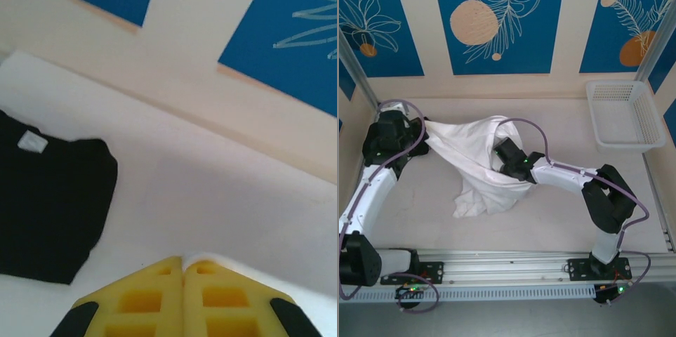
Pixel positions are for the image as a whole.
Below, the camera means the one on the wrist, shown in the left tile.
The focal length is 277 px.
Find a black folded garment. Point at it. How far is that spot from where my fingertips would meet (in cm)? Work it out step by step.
Where the fingertips would meet: at (184, 270), depth ~ 9.4 cm
Black folded garment: at (18, 197), depth ~ 28.4 cm
Forward = object depth - fingertip depth = 28.4 - 9.4 = 19.0 cm
Right of the fingertips ~ -16.9 cm
Down from the fingertips ~ -0.5 cm
Straight-line distance = sqrt(forward**2 + right**2 + down**2) = sqrt(19.0**2 + (-16.9)**2 + (-0.5)**2) = 25.4 cm
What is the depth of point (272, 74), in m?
0.434
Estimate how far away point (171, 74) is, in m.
0.457
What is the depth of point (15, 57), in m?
0.448
